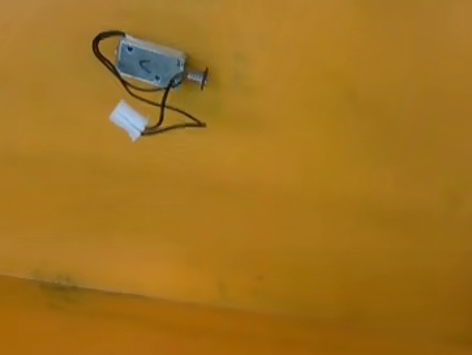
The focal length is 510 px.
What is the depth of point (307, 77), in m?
0.166
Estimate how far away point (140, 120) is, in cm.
17.6
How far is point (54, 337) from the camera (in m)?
0.182
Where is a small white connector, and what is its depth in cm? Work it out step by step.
Position in the image: (124, 116)
Edge pixels: (115, 110), (142, 132)
Size in the image = √((142 − 115)² + (132 − 110)²) = 35 px
Real size ≈ 1.2 cm
Distance from the camera = focal length × real size ÷ size in the image = 510 × 1.2 ÷ 35 = 17.5 cm
